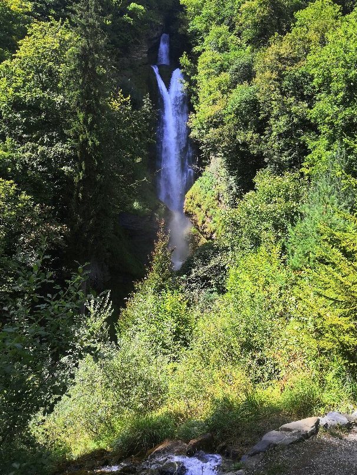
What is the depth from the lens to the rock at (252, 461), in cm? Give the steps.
Edges: (240, 461), (263, 458)
Actual size across the view ≈ 33.9 cm
Apparent size = √((263 − 240)² + (461 − 458)²) = 23 px
Focal length ≈ 380 px
Depth = focal length × actual size / apparent size = 380 × 33.9 / 23 = 560.1 cm
